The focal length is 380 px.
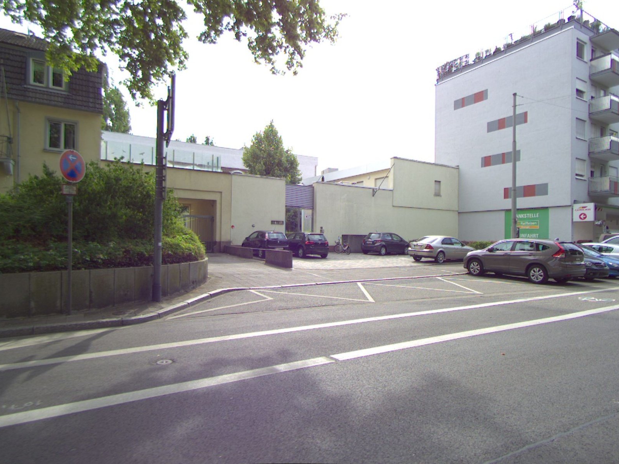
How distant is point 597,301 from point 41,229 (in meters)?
12.9

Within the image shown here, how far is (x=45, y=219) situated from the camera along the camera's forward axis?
800 centimetres

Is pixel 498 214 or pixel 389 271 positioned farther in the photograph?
pixel 498 214

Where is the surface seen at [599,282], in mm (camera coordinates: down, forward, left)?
(1741, 13834, -10273)

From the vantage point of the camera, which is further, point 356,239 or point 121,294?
point 356,239

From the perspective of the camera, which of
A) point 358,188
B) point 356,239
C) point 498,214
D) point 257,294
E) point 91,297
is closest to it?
point 91,297

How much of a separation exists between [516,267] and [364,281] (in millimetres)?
6560

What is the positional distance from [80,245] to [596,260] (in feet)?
58.6

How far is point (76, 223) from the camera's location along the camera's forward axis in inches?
336

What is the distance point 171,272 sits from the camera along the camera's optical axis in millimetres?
9567

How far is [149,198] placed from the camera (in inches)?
392

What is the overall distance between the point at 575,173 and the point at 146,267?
31.4m

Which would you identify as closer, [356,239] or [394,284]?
[394,284]

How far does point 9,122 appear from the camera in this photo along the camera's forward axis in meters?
17.9

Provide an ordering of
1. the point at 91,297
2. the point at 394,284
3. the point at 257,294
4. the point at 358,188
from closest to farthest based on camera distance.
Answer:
the point at 91,297 < the point at 257,294 < the point at 394,284 < the point at 358,188

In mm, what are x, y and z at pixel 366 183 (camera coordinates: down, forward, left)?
(-3695, 30013, -4419)

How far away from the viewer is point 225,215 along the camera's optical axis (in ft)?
79.3

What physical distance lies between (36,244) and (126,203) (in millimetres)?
2594

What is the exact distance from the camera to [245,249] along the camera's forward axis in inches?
814

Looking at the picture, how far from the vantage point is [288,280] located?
1254 cm

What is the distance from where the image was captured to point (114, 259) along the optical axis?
8252 mm

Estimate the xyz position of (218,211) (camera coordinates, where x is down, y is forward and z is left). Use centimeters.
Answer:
(-123, 2400, 580)

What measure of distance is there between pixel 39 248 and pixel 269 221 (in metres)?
18.7
